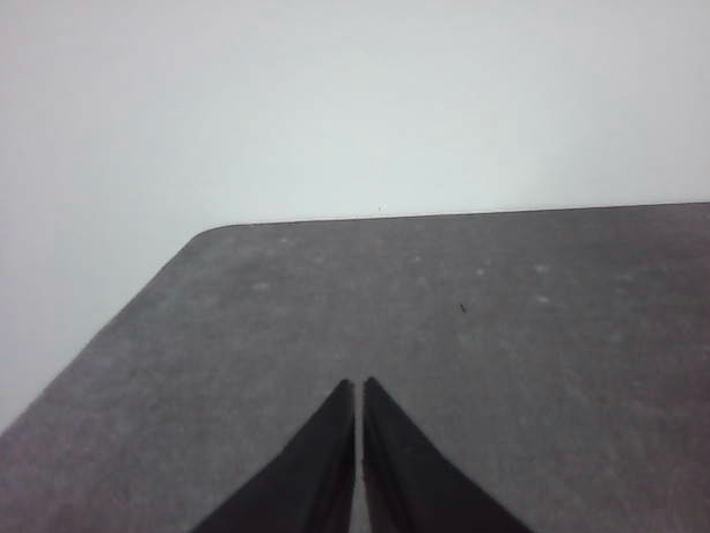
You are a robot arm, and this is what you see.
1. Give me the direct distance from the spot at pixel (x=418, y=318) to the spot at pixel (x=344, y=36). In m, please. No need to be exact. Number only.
0.38
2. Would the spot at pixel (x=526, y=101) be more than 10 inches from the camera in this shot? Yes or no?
Yes
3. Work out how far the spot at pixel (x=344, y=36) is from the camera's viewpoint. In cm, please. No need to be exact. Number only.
66
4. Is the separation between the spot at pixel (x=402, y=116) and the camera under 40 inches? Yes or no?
Yes
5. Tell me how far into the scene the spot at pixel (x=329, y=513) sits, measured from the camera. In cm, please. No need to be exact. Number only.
8
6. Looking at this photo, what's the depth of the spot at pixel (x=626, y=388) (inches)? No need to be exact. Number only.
15
